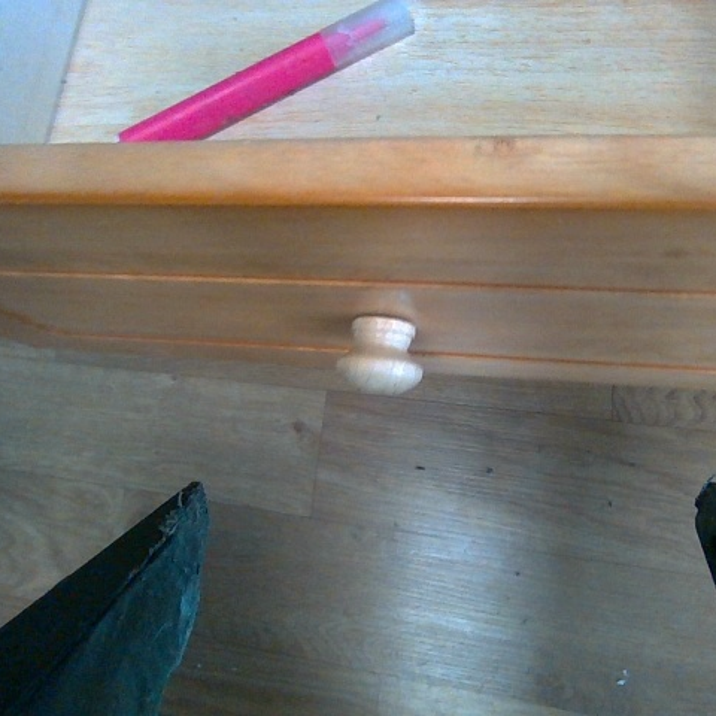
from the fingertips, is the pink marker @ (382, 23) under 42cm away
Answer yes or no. Yes
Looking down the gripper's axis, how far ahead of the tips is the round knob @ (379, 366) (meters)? 0.066m
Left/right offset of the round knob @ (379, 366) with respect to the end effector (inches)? Left 0.4in
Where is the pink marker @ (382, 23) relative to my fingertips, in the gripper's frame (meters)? Left 0.012m; up 0.070m; forward 0.198m
